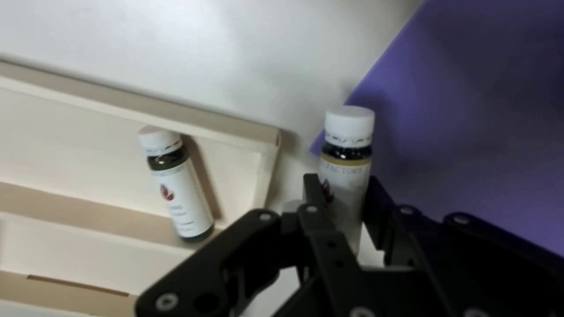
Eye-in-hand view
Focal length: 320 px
| the bottle at pixel (169, 161) width, estimated (cm) | 2 |
| the bottle at pixel (169, 161) z-depth (cm) | 18 |
| the purple sheet at pixel (461, 88) z-depth (cm) | 18 |
